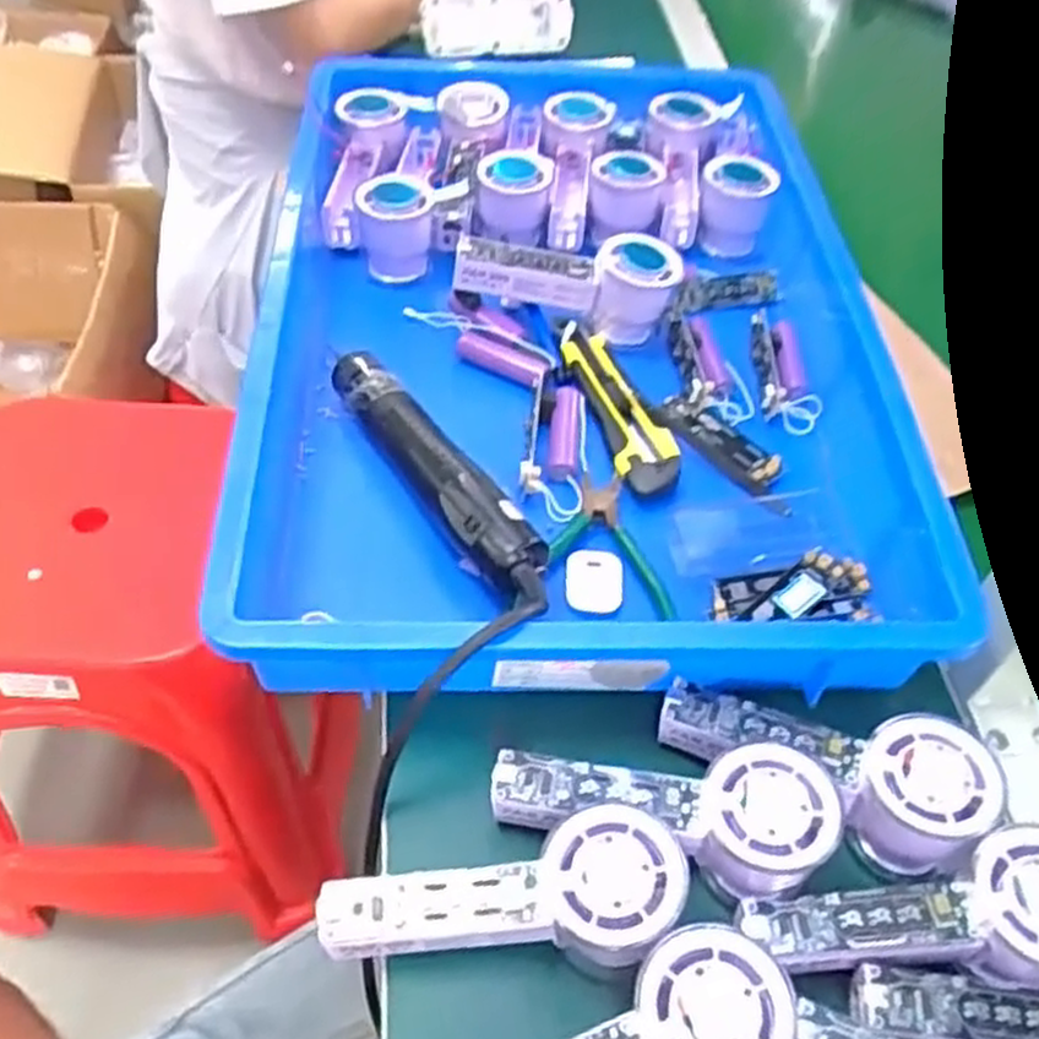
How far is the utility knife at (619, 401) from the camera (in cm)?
60.7
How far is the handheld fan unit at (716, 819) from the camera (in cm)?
42.1
